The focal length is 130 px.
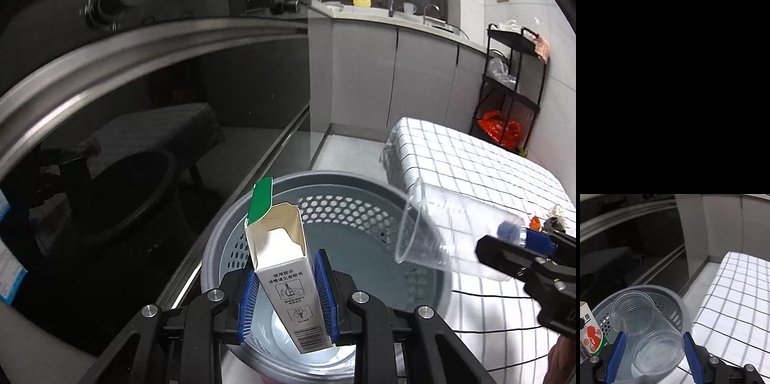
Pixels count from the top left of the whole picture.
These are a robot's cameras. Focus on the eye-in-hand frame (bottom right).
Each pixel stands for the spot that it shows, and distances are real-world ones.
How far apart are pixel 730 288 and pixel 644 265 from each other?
1.204 ft

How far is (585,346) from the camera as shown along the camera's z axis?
0.16 meters

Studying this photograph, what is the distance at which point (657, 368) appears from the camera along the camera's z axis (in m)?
0.12

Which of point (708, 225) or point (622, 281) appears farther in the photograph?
point (708, 225)

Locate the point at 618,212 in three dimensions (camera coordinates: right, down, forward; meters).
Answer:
(-0.181, -0.280, 0.360)

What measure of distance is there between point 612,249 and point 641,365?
388mm

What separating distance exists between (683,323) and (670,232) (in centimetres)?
56.5

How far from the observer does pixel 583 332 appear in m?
0.16

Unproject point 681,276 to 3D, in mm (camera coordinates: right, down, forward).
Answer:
(49, -85, 870)

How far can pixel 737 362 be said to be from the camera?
0.558 ft

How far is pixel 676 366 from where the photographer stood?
7.05 inches

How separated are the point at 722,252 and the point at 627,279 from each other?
1.04m

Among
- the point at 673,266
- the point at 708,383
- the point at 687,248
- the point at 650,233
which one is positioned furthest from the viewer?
the point at 687,248

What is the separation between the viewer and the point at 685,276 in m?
0.92

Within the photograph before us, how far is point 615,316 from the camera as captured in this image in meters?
0.15

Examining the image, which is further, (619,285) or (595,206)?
(619,285)

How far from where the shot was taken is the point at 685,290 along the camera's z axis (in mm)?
975
